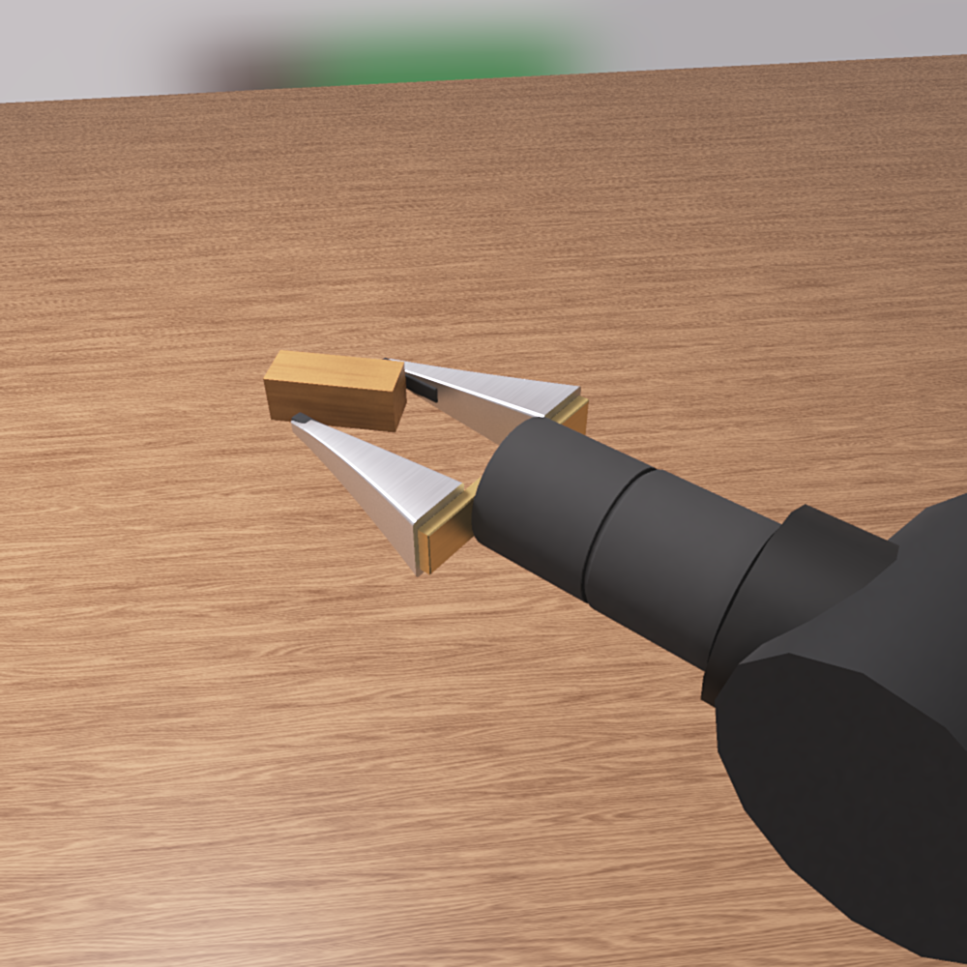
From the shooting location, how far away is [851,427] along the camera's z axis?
1967 mm

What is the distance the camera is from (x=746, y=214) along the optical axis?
289.0 centimetres

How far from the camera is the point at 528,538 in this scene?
34.9 cm

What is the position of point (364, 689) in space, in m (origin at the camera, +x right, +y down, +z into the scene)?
(-0.189, 0.327, 1.445)

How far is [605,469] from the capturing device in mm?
343

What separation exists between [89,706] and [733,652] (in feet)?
4.486

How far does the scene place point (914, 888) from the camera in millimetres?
267

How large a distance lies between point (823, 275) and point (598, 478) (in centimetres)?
244.8

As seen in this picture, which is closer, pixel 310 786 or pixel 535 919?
pixel 535 919

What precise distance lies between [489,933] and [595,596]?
95.5cm

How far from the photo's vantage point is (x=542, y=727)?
1380mm

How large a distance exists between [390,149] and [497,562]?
7.606 ft

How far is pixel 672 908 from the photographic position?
1159mm

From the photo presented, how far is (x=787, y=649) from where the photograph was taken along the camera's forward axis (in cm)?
27.0

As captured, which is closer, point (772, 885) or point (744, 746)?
point (744, 746)

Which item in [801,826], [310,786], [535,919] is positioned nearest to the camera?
[801,826]

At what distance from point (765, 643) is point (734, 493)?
1566mm

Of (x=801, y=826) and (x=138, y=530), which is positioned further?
(x=138, y=530)

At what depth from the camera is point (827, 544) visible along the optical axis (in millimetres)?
300

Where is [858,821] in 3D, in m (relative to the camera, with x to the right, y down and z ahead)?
(0.112, 0.101, 0.274)

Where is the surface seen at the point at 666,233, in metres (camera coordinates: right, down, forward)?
(0.560, -0.764, 2.790)

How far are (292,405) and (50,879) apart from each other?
108.0 cm

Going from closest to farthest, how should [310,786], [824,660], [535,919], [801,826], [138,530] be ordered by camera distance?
1. [824,660]
2. [801,826]
3. [535,919]
4. [310,786]
5. [138,530]
